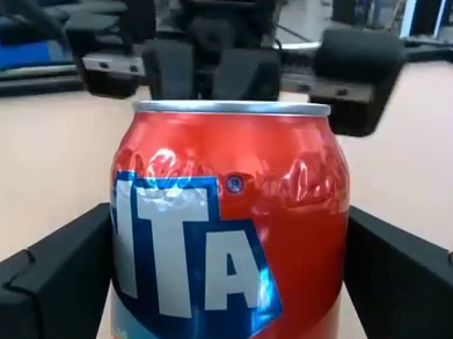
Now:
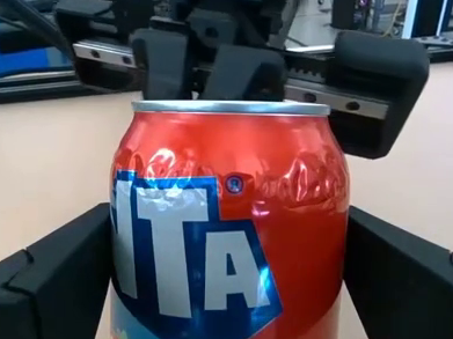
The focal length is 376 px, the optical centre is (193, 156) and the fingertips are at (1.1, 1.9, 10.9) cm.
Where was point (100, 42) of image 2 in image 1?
[107, 53]
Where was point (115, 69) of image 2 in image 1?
[122, 78]
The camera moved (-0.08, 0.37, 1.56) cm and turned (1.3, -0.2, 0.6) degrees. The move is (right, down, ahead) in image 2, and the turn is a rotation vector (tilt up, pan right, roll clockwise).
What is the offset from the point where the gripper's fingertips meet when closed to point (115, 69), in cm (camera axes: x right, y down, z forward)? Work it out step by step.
Same point in image 1: (122, 78)
Lens distortion: small, but there's too little parallax to triangulate reliably
Depth by eye ≈ 22.2 cm
Right of the camera = (x - centre x) × depth / focal length = (115 - 193) × 22.2 / 376 = -4.6 cm
Down from the camera = (y - centre y) × depth / focal length = (69 - 156) × 22.2 / 376 = -5.1 cm
Offset = (right, down, depth) - fingertips = (-4.6, -5.1, 22.2) - (1.1, 1.9, 10.9) = (-5.7, -7.0, 11.3) cm
Between the fingers? no
